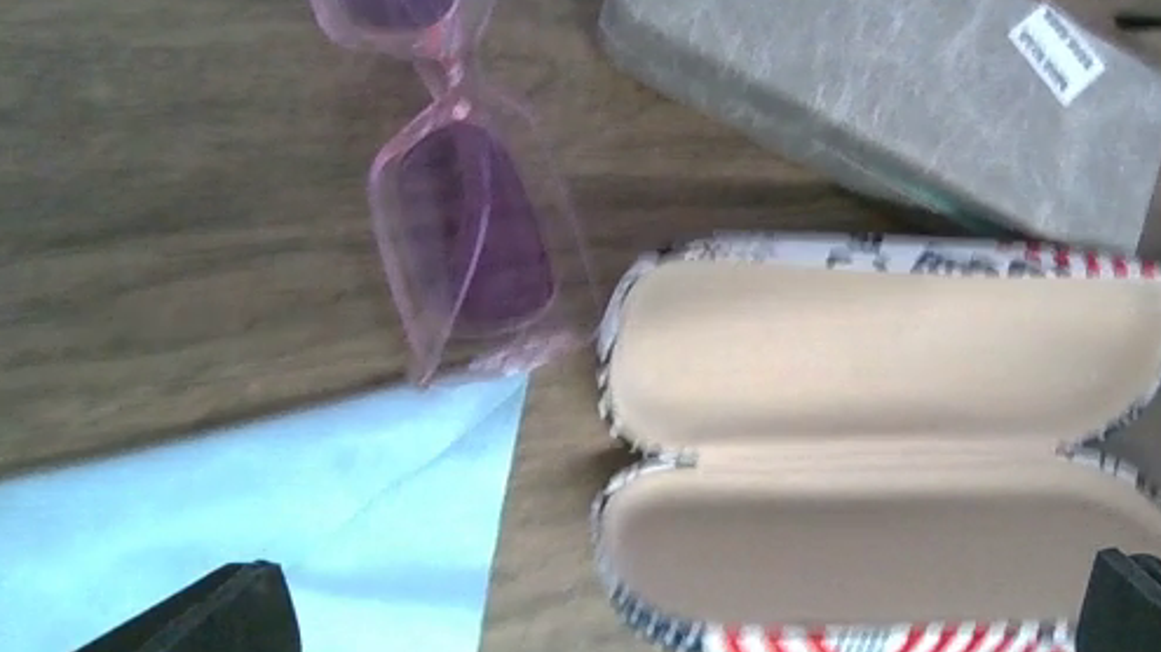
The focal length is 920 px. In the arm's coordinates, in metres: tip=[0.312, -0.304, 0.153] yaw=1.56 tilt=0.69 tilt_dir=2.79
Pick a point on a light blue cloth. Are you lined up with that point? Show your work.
Light blue cloth: at (371, 493)
Where the gripper would land, going straight down: (540, 532)
Offset right in the image: about -0.041 m
Offset up in the image: about 0.010 m
Image right, in the arm's axes = (cos(yaw), sin(yaw)) = (cos(1.56), sin(1.56)) = (0.011, 1.000)
Image up, in the arm's axes = (-sin(yaw), cos(yaw)) = (-1.000, 0.011)
Move = offset right * image right + offset up * image up = -0.041 * (0.011, 1.000) + 0.010 * (-1.000, 0.011) = (-0.010, -0.041) m
Target = tip + move = (0.312, -0.304) + (-0.010, -0.041) = (0.302, -0.345) m
Length of the move = sqrt((-0.010)^2 + (-0.041)^2) = 0.042 m
Lined up (within 0.02 m)? 0.042 >= 0.02, so no
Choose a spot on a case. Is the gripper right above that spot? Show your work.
Case: at (871, 486)
Where the gripper would land, going straight down: (540, 532)
Offset right in the image: about 0.090 m
Offset up in the image: about 0.010 m
Image right, in the arm's axes = (cos(yaw), sin(yaw)) = (cos(1.56), sin(1.56)) = (0.011, 1.000)
Image up, in the arm's axes = (-sin(yaw), cos(yaw)) = (-1.000, 0.011)
Move = offset right * image right + offset up * image up = 0.090 * (0.011, 1.000) + 0.010 * (-1.000, 0.011) = (-0.009, 0.090) m
Target = tip + move = (0.312, -0.304) + (-0.009, 0.090) = (0.303, -0.214) m
Length of the move = sqrt((-0.009)^2 + 0.090^2) = 0.090 m
Lined up (within 0.02 m)? 0.090 >= 0.02, so no
